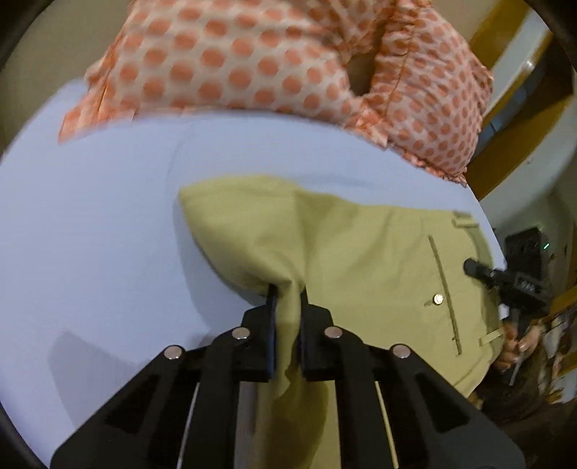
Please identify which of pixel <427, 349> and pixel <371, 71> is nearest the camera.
Pixel <427, 349>, by the look of it.
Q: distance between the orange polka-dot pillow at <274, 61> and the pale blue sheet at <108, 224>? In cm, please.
Around 26.6 centimetres.
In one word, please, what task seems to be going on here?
Folding
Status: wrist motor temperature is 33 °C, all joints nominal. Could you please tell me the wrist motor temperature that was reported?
The reported wrist motor temperature is 33 °C.
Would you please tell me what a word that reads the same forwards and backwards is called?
A word that reads the same forwards and backwards is called a palindrome.
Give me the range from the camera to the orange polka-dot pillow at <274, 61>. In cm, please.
22.2 centimetres or so.
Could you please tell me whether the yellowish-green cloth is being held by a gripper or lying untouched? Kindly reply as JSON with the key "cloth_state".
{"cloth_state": "held by a gripper"}
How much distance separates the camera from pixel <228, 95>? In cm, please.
Close to 23.0 centimetres.
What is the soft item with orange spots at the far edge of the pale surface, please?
A polka-dot pillow
